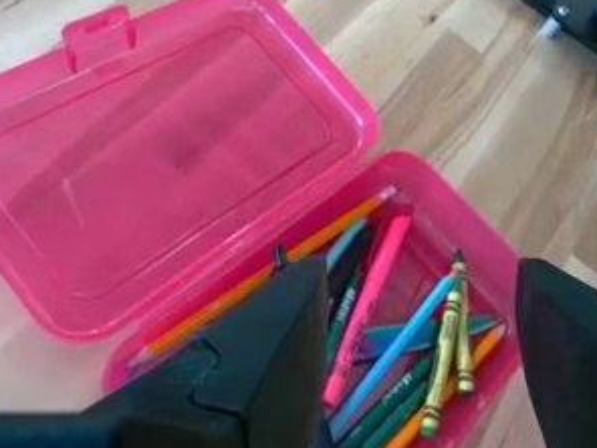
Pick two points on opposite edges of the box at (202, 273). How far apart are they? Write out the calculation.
True size ≈ 20.2 cm
Edges: (110, 361), (373, 111)
Apparent size = √((373 − 110)² + (361 − 111)²) = 363 px
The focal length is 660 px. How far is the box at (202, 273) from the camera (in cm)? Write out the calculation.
Distance = focal length × true size ÷ apparent size = 660 × 20.2 ÷ 363 = 36.7 cm
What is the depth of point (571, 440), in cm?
8.2
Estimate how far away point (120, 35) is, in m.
0.361
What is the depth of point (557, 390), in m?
0.085
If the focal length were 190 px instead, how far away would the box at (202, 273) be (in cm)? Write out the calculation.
Distance = focal length × true size ÷ apparent size = 190 × 20.2 ÷ 363 = 10.6 cm
